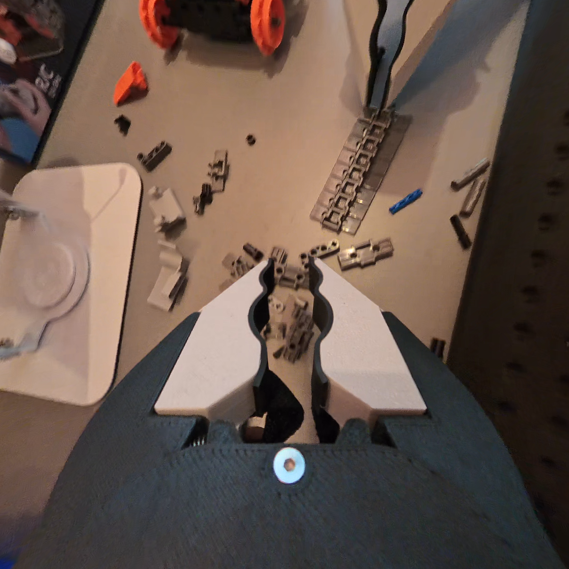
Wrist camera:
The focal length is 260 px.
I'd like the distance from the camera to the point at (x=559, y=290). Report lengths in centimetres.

13.6 centimetres.

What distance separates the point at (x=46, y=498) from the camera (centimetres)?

22.7 centimetres.

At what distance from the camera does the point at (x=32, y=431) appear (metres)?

0.241 metres.

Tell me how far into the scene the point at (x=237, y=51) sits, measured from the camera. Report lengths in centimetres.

24.2 centimetres.

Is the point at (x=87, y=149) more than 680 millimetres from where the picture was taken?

No.

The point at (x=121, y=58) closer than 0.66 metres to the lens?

Yes.

